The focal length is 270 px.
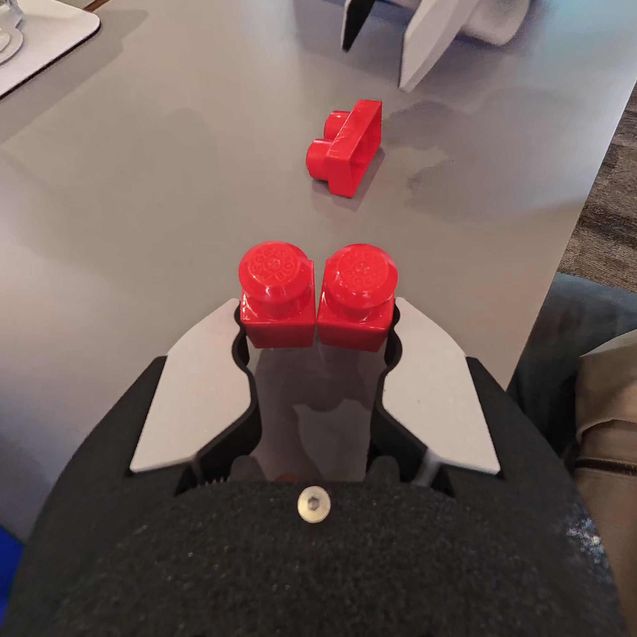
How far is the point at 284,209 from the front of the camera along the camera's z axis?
20.8 cm

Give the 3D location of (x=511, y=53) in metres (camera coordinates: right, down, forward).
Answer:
(0.183, -0.252, 0.254)

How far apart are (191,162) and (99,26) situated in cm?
27.5

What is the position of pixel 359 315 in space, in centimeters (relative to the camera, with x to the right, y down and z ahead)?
(1.5, -0.1, 10.2)

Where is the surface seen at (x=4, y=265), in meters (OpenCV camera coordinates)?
(-0.242, -0.041, 0.207)

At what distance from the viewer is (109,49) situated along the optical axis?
0.995ft

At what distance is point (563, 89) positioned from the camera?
0.232 m

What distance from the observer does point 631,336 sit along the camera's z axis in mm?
271

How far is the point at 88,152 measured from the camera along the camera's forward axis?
246mm

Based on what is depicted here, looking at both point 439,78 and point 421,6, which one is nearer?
point 421,6

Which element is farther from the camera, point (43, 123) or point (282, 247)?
point (43, 123)

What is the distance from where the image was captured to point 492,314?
168 mm

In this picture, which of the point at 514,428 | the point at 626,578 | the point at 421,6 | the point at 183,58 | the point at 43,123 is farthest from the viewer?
the point at 183,58

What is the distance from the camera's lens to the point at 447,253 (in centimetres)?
18.5

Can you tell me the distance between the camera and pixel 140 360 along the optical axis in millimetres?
173

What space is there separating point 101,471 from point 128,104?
353 millimetres

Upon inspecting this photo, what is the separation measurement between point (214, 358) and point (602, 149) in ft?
1.032

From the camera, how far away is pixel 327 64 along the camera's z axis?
26.7cm

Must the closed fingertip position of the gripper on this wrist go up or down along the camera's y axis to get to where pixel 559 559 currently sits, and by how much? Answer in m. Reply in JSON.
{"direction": "down", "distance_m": 0.051}

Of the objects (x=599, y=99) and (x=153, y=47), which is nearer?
(x=599, y=99)

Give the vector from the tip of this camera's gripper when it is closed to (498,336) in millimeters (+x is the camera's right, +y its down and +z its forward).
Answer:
(110, 21, 19)

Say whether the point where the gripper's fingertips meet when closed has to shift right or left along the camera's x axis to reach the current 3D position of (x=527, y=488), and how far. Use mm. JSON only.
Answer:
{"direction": "right", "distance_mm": 44}

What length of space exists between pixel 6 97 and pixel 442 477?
19.78 inches

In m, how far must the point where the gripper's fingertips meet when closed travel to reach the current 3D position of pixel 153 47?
0.378

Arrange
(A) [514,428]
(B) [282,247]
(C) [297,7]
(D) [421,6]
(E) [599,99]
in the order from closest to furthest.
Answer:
(A) [514,428]
(B) [282,247]
(D) [421,6]
(E) [599,99]
(C) [297,7]

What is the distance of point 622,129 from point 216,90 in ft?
5.793

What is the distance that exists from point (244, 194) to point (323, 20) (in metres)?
0.251
